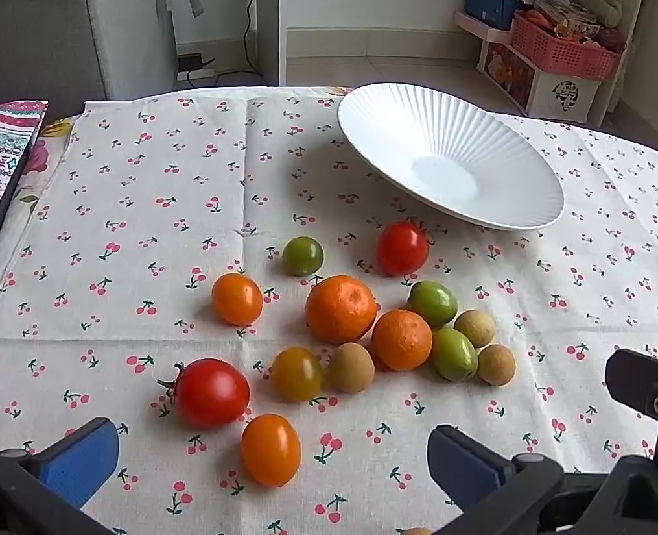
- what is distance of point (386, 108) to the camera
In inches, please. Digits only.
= 17.5
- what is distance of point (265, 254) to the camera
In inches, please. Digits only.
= 13.6
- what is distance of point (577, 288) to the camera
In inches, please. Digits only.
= 13.9
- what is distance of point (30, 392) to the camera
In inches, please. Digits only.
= 9.9
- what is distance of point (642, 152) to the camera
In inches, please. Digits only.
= 20.8
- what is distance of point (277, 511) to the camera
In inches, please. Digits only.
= 8.9
